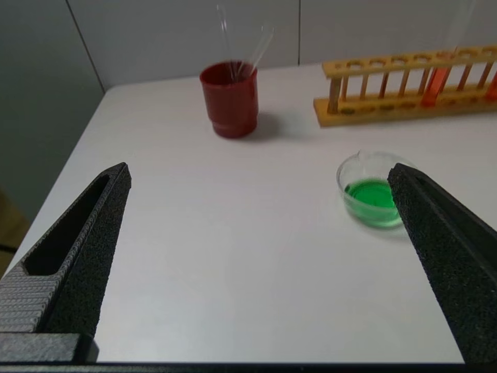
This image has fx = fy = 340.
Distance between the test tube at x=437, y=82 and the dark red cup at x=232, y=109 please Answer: 11.4 in
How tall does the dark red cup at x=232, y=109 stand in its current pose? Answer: 3.5 in
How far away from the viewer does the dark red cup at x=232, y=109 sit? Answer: 18.4 in
